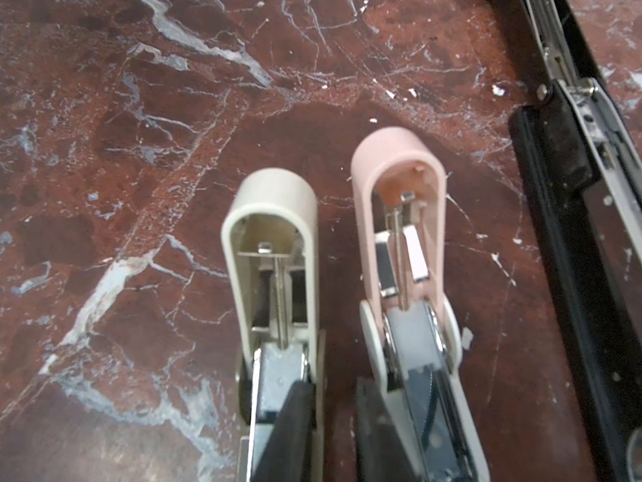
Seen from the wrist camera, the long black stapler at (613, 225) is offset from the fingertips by 10 cm to the right.
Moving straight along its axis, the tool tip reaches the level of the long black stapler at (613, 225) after 4 cm.
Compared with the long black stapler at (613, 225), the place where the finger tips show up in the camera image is lower.
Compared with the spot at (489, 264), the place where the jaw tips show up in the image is lower.
